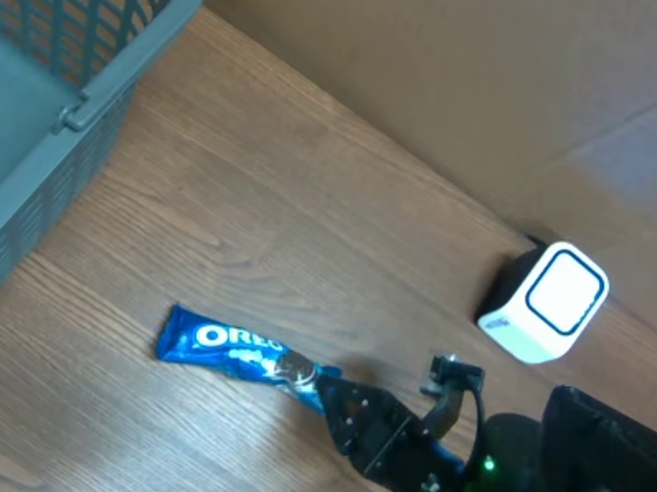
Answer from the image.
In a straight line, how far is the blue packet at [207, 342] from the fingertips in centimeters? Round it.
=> about 43 centimeters
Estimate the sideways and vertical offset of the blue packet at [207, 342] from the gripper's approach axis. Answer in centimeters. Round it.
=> left 4 centimeters, then down 25 centimeters
